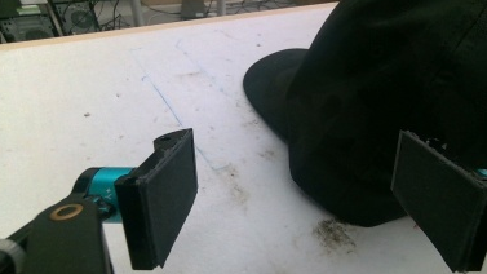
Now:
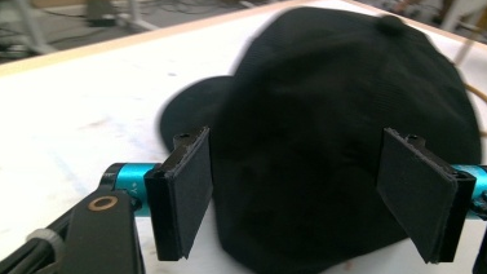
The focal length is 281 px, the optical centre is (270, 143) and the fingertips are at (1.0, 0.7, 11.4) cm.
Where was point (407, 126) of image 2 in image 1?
out of view
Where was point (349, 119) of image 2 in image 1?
[448, 43]
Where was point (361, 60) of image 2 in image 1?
out of view
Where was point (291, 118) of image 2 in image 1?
[384, 47]
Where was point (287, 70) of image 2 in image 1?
[385, 4]
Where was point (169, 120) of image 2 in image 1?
[253, 78]
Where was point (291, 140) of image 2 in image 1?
[382, 67]
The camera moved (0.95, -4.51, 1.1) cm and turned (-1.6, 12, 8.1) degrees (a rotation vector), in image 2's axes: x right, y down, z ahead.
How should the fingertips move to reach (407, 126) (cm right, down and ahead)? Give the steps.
Match in image 1: out of view, so can't triangulate
Estimated depth ≈ 12.5 cm
Right of the camera = (x - centre x) · depth / focal length = (407 - 270) · 12.5 / 281 = 6.1 cm
Down from the camera = (y - centre y) · depth / focal length = (126 - 143) · 12.5 / 281 = -0.8 cm
Offset = (right, down, depth) - fingertips = (6.1, -0.8, 12.5) - (1.0, 0.7, 11.4) = (5.1, -1.5, 1.1) cm
Between the fingers? no
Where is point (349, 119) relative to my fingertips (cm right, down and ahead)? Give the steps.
Match in image 1: (448, 43)
Lens distortion: small
Without the rotation = (448, 43) rotated by (1.6, -12, -8.1) degrees = (361, 26)
Disparity in y = 26 - 119 = -93 px
Pixels from centre = 26 - 143 = -117 px
Depth = (focal length · move down - pixels from centre · move ahead) / disparity = (281 · (-4.51) - (-117) · 1.1) / (-93) = (-1267.31 - (-128.7)) / (-93) = -1138.61 / (-93) = 12.2 cm
Right of the camera = (x - centre x) · depth / focal length = (349 - 270) · 12.2 / 281 = 3.4 cm
Down from the camera = (y - centre y) · depth / focal length = (119 - 143) · 12.2 / 281 = -1.0 cm
Offset = (right, down, depth) - fingertips = (3.4, -1.0, 12.2) - (1.0, 0.7, 11.4) = (2.4, -1.7, 0.8) cm
Between the fingers? maybe
